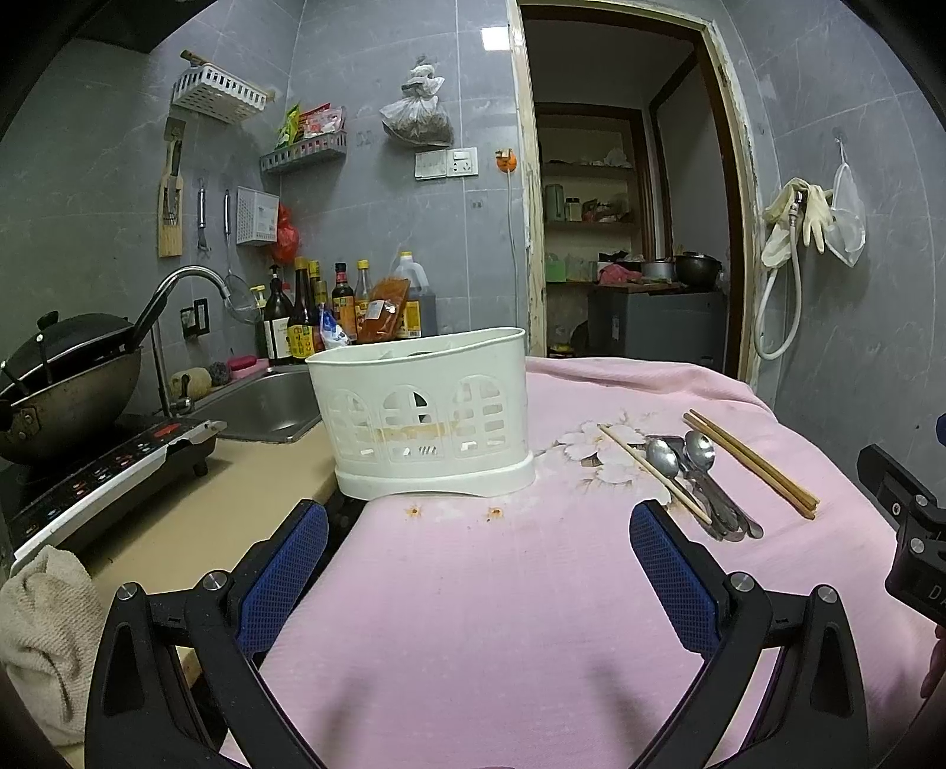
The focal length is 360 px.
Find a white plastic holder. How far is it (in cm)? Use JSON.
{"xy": [431, 412], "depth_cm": 27.5}
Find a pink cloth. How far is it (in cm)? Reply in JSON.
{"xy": [465, 631], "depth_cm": 16.3}
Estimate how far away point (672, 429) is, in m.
0.391
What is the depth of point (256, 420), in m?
0.723
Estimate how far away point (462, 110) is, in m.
0.778
